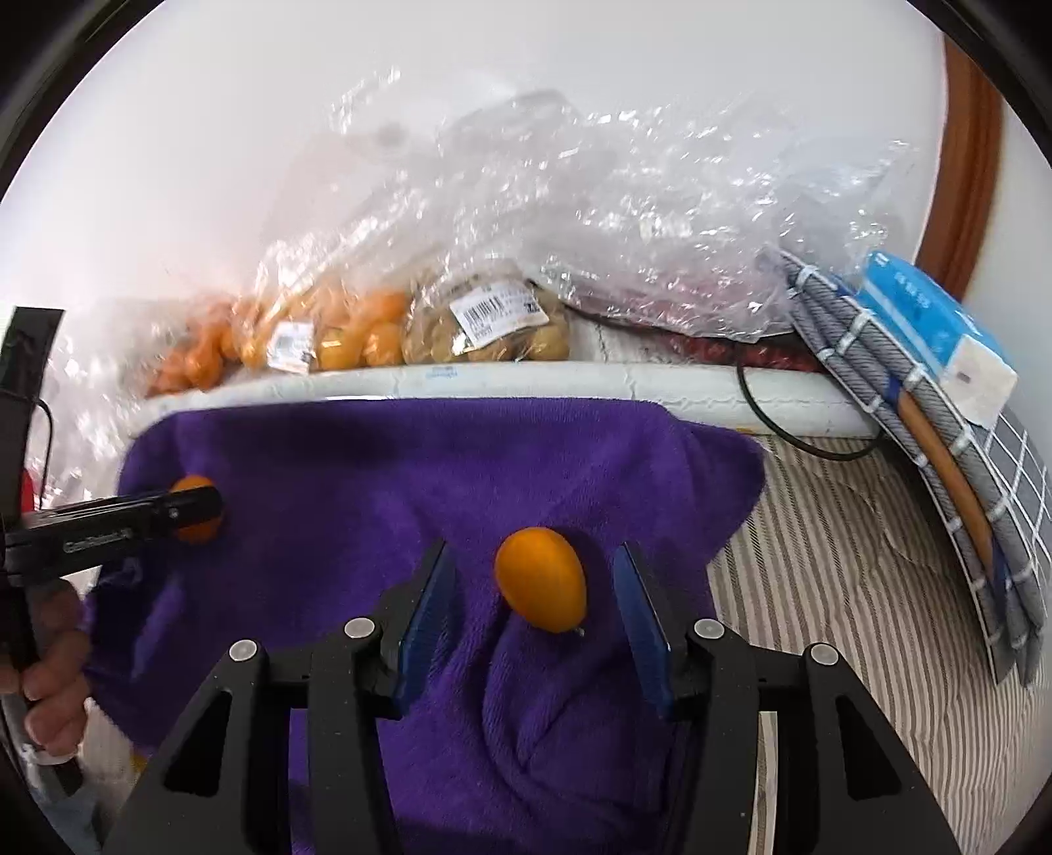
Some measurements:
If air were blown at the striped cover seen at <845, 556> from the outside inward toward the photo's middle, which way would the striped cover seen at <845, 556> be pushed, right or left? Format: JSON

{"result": "left"}

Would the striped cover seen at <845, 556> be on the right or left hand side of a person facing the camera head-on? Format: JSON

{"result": "left"}

